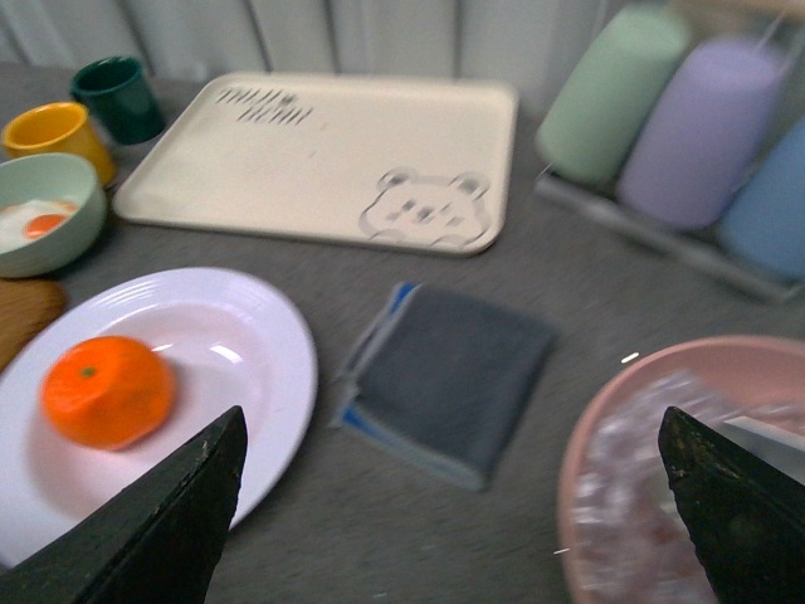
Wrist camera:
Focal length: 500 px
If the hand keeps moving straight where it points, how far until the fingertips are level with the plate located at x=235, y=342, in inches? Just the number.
9.3

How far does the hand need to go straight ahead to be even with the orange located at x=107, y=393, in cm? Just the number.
15.6

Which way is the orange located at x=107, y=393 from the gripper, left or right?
left

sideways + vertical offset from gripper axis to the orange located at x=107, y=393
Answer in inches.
left: 7.3; down: 4.9

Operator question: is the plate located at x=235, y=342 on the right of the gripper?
No

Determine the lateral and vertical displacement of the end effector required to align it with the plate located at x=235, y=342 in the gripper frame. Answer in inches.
left: 5.3; down: 5.5

